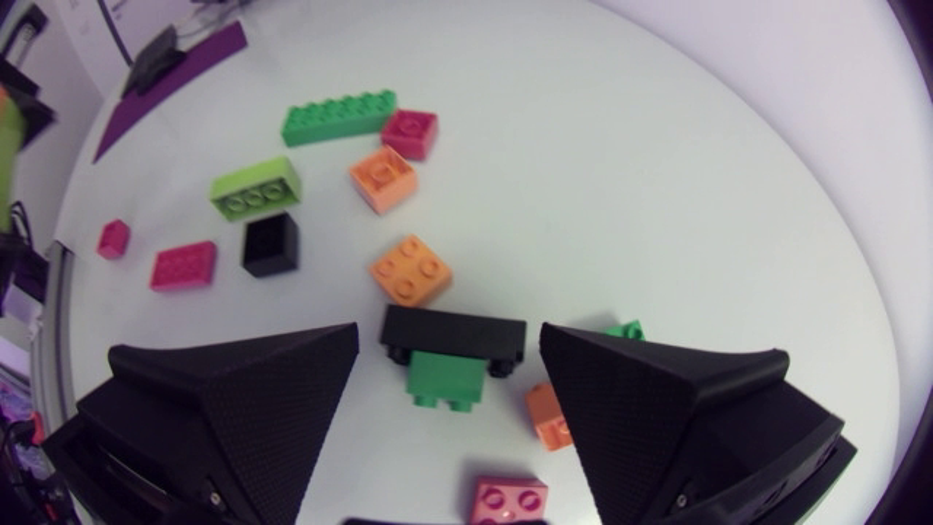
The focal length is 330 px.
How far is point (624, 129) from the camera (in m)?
0.248
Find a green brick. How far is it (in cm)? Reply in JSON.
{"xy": [354, 115], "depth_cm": 23.2}
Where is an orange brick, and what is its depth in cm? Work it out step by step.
Location: (413, 276)
Edge pixels: (392, 249), (432, 298)
Span in the image = √((432 − 392)² + (298 − 249)²) = 63 px
Physical span ≈ 3.3 cm
Distance from the camera = focal length × physical span ÷ span in the image = 330 × 3.3 ÷ 63 = 17.3 cm
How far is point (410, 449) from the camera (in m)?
0.141
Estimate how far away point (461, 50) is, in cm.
31.2
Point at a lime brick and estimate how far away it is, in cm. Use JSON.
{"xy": [260, 188], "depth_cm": 19.8}
